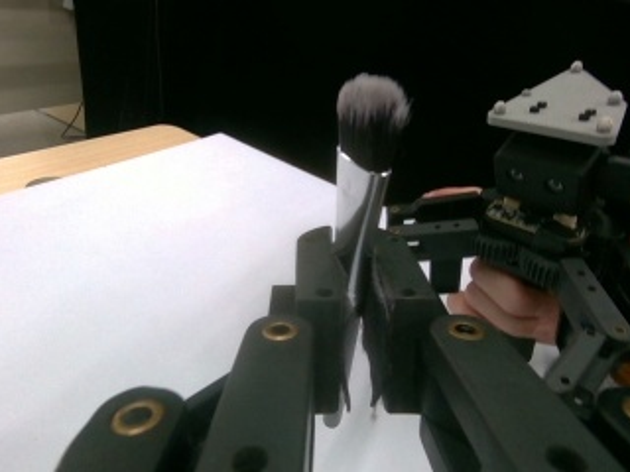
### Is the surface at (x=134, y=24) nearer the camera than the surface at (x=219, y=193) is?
No.

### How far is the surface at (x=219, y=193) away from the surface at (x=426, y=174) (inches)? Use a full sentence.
The surface at (x=426, y=174) lies at a distance from the surface at (x=219, y=193) of about 26.1 inches.

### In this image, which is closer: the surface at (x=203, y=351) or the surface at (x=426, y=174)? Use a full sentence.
For the surface at (x=203, y=351) versus the surface at (x=426, y=174), closer to the camera is the surface at (x=203, y=351).

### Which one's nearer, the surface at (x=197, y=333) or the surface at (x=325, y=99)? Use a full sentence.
Measured from the camera, the closer of the surface at (x=197, y=333) and the surface at (x=325, y=99) is the surface at (x=197, y=333).

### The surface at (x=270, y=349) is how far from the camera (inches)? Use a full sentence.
From where the picture was taken, the surface at (x=270, y=349) is about 2.6 inches away.

